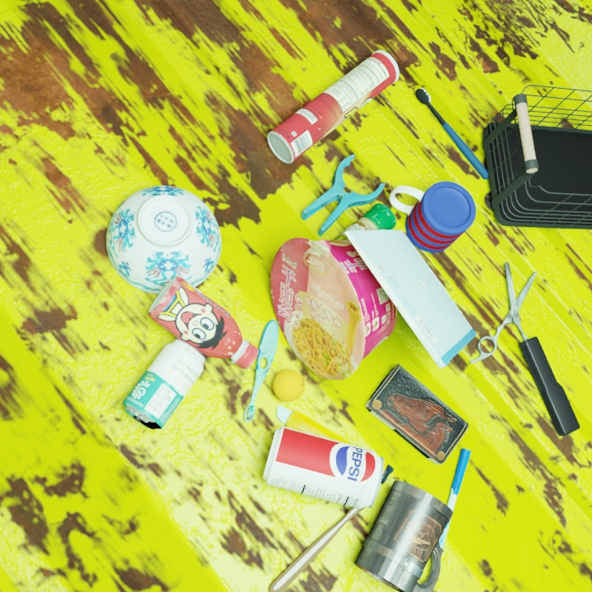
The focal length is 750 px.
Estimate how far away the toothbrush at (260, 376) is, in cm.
94.1
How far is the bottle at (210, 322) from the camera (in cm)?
91.7
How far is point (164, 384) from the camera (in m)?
0.86
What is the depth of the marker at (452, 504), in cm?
95.2
